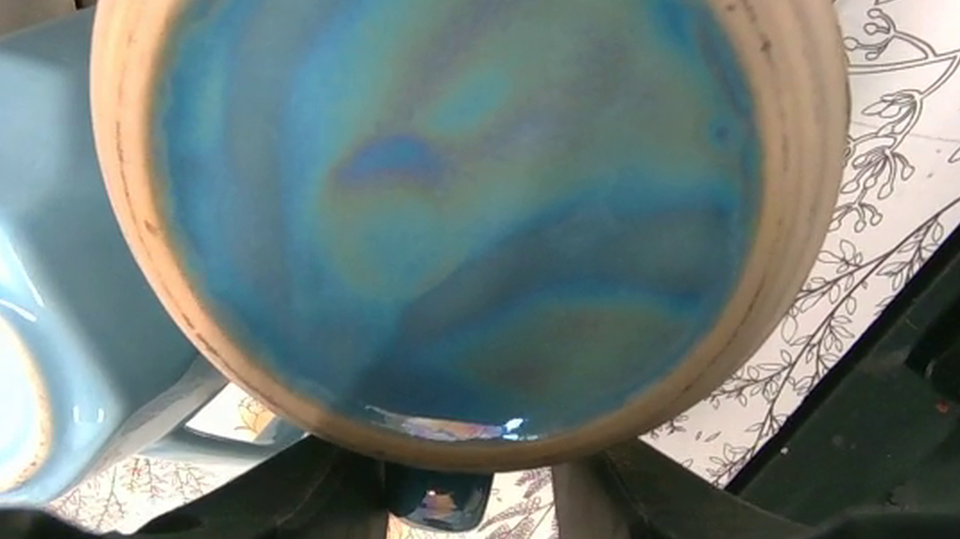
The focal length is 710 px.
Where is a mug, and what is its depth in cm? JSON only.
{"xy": [470, 149], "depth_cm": 7.2}
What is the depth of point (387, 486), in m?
0.127
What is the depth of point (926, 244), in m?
0.189
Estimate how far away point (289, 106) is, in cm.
7.1
